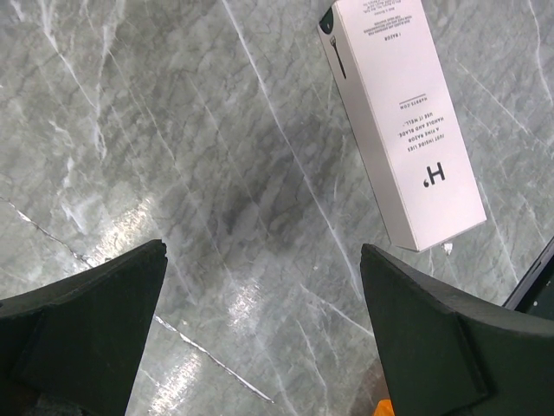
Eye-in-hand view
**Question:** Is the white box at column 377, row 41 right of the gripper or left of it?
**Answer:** To bring the tool in line with the white box at column 377, row 41, nudge it right.

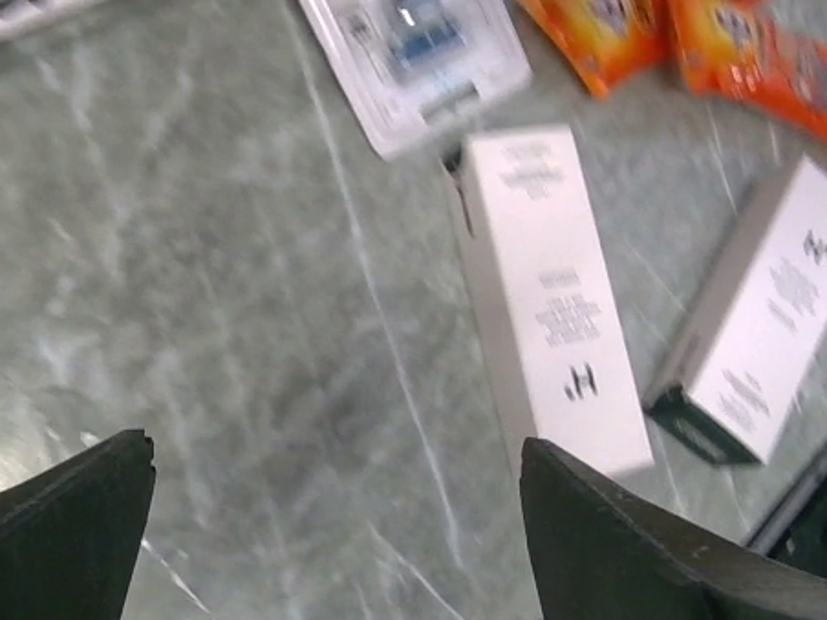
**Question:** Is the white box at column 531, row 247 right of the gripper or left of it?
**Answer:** To bring the tool in line with the white box at column 531, row 247, nudge it right.

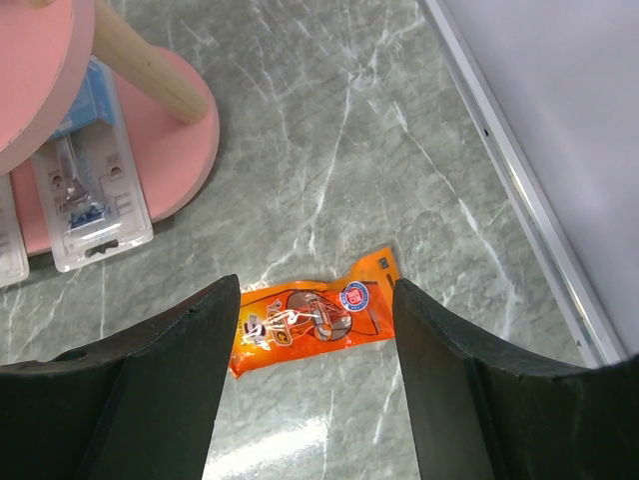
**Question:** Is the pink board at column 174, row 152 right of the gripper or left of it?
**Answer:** To bring the tool in line with the pink board at column 174, row 152, nudge it left.

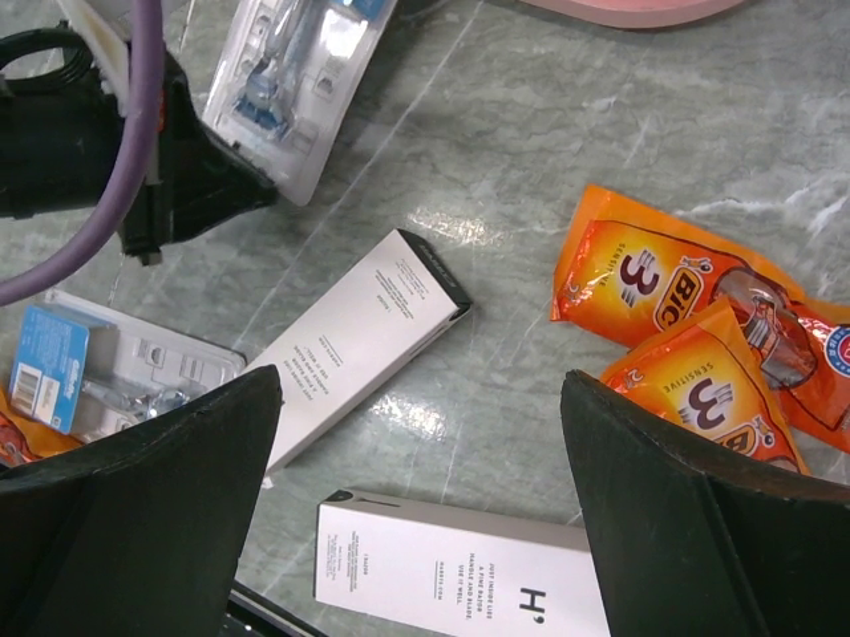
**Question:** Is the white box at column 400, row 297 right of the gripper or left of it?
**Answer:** To bring the tool in line with the white box at column 400, row 297, nudge it left.

